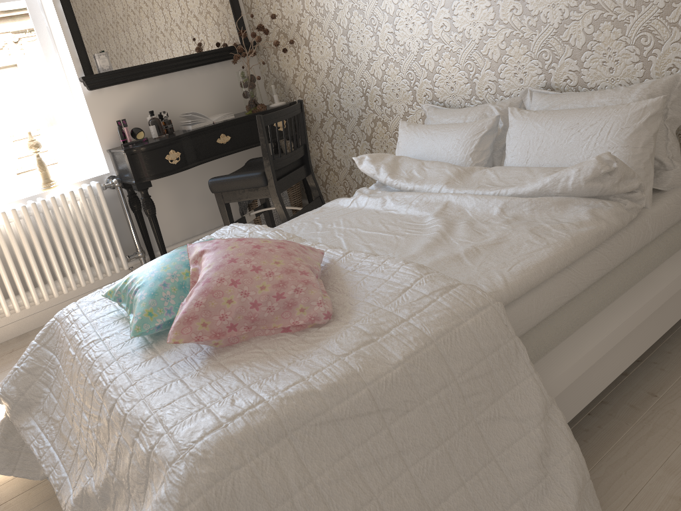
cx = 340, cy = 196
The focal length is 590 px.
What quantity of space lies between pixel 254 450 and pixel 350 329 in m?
0.31

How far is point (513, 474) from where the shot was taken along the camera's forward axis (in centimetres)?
110

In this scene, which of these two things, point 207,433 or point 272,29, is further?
point 272,29

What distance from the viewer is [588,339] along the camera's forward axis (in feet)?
4.56

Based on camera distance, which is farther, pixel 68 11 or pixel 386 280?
pixel 68 11

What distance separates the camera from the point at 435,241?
1642mm

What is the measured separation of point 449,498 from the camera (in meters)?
1.05

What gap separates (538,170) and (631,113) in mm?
306

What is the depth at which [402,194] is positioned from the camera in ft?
6.82

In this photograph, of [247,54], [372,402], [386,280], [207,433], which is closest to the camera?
[207,433]

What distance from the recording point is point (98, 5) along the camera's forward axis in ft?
10.8

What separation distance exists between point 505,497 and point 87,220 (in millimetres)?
2761

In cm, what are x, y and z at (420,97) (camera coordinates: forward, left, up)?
(279, -38, 47)

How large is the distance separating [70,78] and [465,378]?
3089 mm

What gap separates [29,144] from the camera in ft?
10.5

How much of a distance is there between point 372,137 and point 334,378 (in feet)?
7.35

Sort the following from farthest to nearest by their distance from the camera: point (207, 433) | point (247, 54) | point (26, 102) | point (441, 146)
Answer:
point (247, 54)
point (26, 102)
point (441, 146)
point (207, 433)

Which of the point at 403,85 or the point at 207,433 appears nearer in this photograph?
the point at 207,433

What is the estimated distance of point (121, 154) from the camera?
316 centimetres

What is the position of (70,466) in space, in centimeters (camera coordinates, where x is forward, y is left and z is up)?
(141, 65, -65)

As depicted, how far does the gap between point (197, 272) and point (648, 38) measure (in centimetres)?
157

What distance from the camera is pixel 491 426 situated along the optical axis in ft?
3.66

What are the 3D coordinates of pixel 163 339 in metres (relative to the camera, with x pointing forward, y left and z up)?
(1.39, 0.42, -0.34)
